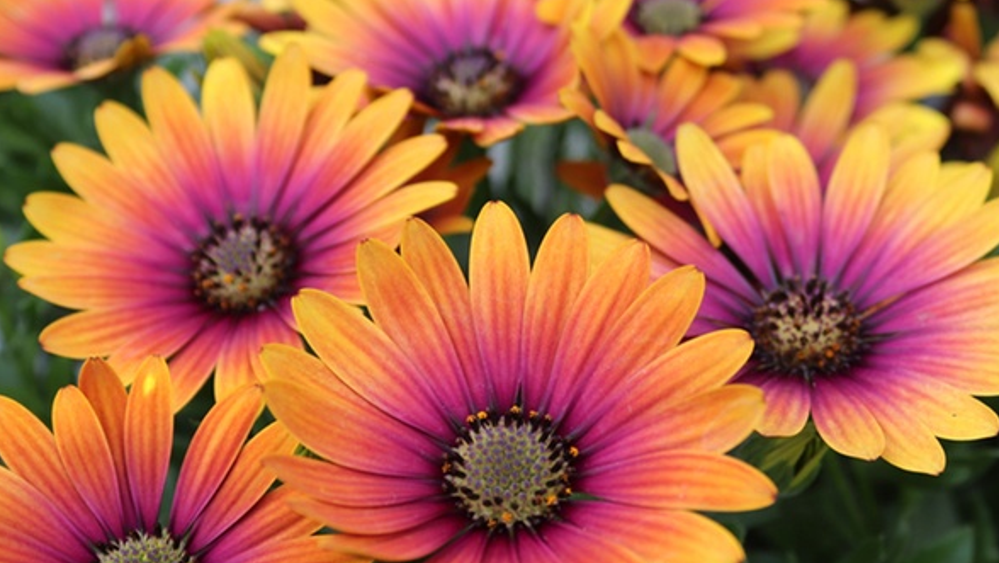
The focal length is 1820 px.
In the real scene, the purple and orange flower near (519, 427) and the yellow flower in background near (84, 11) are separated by 0.143 meters, point to point.
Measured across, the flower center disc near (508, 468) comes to 0.018 meters.
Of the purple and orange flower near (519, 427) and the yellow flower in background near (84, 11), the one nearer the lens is the purple and orange flower.
